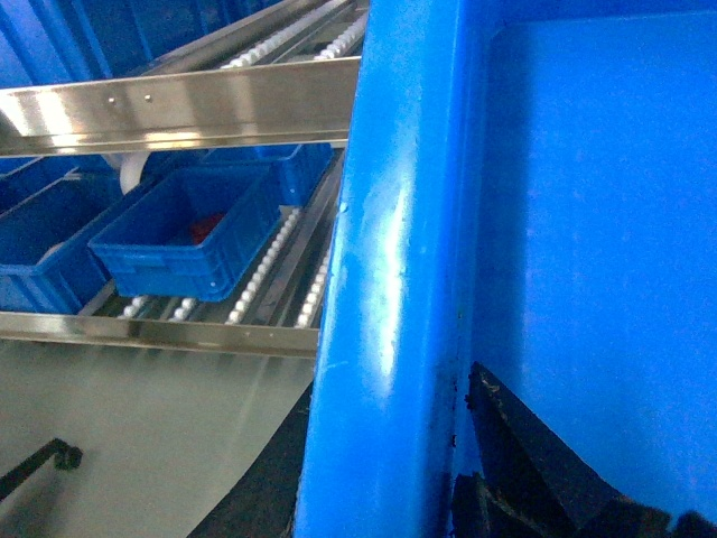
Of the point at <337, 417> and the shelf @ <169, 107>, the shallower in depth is the point at <337, 417>.
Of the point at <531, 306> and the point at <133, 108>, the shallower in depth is the point at <531, 306>.
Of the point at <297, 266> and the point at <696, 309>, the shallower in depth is the point at <696, 309>.
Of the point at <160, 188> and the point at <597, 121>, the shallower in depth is the point at <597, 121>.
